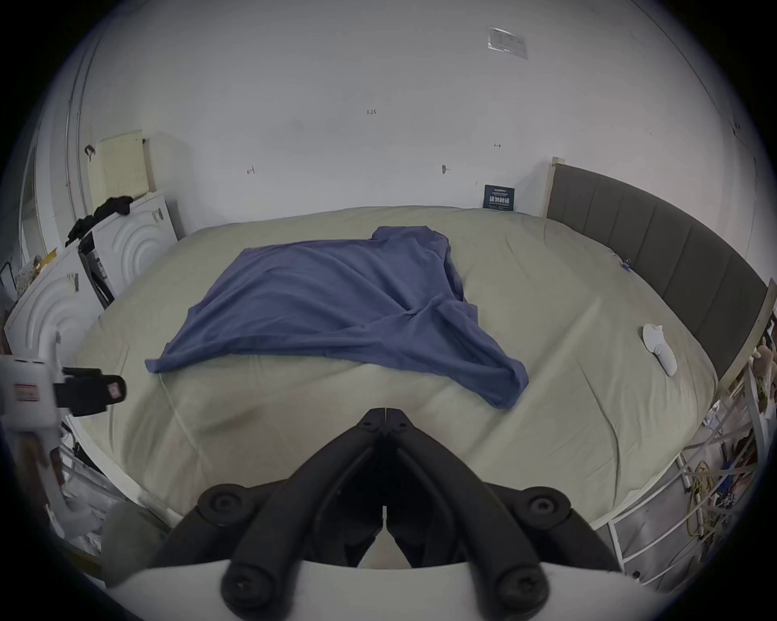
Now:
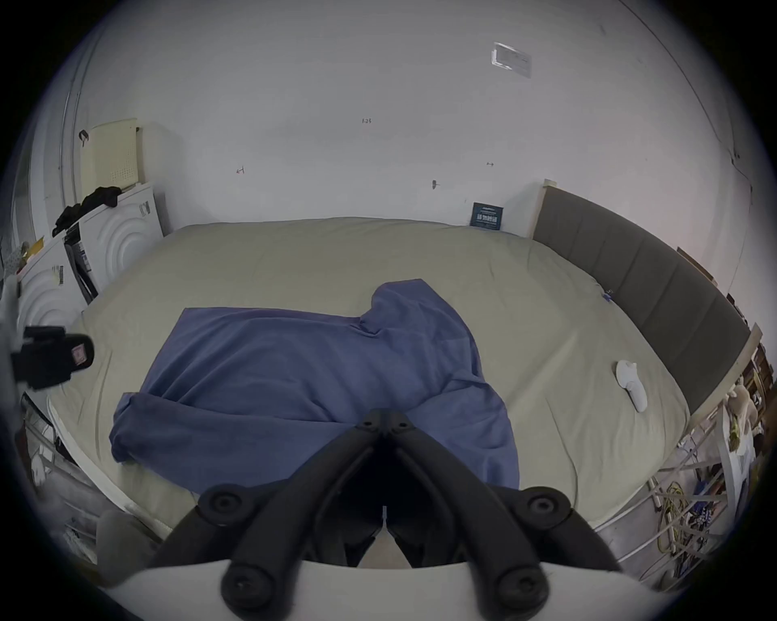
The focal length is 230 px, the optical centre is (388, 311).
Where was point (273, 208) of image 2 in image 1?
[286, 205]
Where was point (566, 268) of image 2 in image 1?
[582, 242]
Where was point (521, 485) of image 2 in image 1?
[561, 450]
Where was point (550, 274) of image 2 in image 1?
[567, 247]
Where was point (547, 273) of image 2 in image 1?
[564, 246]
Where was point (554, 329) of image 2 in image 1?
[577, 296]
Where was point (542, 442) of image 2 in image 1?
[578, 405]
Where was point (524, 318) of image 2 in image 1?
[545, 286]
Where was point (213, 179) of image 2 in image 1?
[223, 182]
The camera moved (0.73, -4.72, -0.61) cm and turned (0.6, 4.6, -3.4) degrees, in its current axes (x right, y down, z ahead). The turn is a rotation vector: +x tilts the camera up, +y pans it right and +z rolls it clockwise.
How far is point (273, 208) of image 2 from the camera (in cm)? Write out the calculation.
In image 1: (286, 205)
Lens distortion: too large to triangulate
Estimated depth ≈ 101.4 cm
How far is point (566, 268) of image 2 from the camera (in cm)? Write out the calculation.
In image 1: (582, 242)
Lens distortion: too large to triangulate
Estimated depth ≈ 70.7 cm
